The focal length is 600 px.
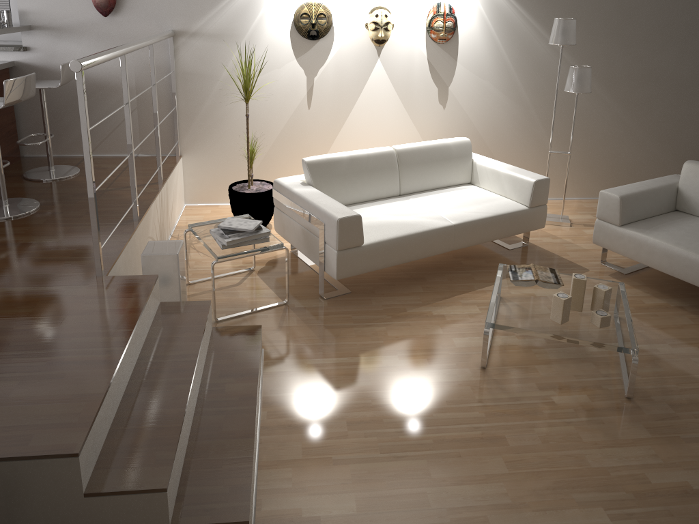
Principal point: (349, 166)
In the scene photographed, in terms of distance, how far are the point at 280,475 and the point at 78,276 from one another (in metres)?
1.38

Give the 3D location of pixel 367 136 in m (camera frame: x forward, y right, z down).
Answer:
(5.24, 0.16, -0.27)

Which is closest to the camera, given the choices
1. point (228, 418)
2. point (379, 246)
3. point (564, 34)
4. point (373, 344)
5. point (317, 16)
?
point (228, 418)

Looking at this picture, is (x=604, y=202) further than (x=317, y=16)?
No

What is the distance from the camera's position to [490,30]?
510 centimetres

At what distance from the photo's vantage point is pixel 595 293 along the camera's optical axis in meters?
3.07

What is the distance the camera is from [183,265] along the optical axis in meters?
3.27

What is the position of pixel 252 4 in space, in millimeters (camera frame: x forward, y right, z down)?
(4839, -782, -1312)

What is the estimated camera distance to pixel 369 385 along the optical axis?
2.87 metres

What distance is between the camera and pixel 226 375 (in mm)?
2671

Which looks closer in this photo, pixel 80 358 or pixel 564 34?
pixel 80 358

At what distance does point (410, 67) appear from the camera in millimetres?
5119

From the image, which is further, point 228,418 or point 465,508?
point 228,418

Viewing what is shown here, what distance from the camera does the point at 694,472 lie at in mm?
2376

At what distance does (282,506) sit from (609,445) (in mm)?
1380

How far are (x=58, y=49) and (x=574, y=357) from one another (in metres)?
4.33

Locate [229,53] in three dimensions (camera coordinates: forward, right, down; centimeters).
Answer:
(492, -99, -93)

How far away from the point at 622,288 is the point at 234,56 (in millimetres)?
3346

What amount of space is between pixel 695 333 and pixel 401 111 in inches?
109

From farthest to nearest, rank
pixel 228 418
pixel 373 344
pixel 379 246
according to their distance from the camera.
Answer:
pixel 379 246 > pixel 373 344 > pixel 228 418

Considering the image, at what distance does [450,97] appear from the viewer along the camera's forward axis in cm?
523

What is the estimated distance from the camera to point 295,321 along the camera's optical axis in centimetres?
342

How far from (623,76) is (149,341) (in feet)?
15.0
